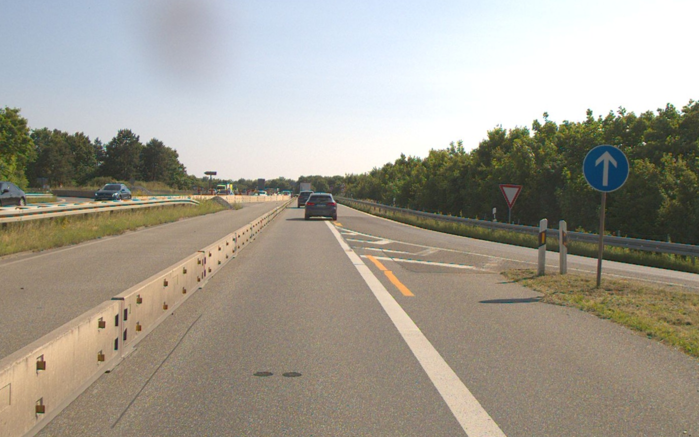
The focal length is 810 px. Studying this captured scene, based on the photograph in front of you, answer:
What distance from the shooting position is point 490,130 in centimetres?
5277

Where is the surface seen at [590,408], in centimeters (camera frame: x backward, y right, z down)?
(-588, 173, 130)

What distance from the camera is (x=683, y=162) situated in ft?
109

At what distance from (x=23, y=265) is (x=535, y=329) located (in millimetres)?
10693

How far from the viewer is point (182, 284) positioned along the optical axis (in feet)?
35.1

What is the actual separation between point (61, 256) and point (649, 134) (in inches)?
1101

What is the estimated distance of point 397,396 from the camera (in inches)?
242

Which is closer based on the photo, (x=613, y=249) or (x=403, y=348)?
(x=403, y=348)

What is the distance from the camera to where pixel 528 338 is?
8651 mm

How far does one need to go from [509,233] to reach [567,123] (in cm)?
1632

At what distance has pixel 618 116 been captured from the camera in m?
40.4

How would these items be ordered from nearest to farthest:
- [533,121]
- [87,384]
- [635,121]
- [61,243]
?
1. [87,384]
2. [61,243]
3. [635,121]
4. [533,121]

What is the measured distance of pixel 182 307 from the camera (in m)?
10.5

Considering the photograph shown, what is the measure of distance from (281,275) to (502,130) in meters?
39.2

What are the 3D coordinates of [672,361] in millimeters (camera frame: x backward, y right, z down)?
(-7509, 2949, 1247)

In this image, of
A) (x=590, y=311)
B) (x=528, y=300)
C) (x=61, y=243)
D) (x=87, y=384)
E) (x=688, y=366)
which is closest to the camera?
(x=87, y=384)

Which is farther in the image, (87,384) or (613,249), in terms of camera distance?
(613,249)

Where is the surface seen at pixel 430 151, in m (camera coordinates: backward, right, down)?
(-69.30, 6.91, -5.50)

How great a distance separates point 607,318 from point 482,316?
1.52 metres

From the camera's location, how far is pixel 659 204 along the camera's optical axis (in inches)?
1275

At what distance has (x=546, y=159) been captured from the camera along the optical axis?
40.6 metres

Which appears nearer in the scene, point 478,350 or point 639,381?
point 639,381

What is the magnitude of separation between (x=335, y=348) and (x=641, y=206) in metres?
28.3
